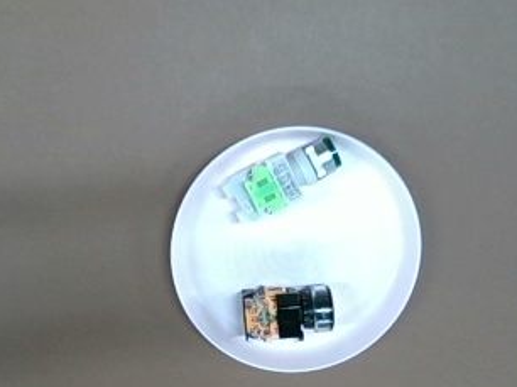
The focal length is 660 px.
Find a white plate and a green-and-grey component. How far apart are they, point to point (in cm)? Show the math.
White plate: pixel (350, 235), depth ≈ 49.2 cm
Green-and-grey component: pixel (264, 188), depth ≈ 45.3 cm
Gap across the image ≈ 7.4 cm
Depth gap = 49.2 − 45.3 = 3.9 cm
Straight-line distance = √(gap across the image² + depth gap²) = √(7.4² + 3.9²) = 8.4 cm
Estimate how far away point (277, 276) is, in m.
0.500
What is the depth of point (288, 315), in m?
0.477
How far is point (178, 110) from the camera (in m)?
0.469
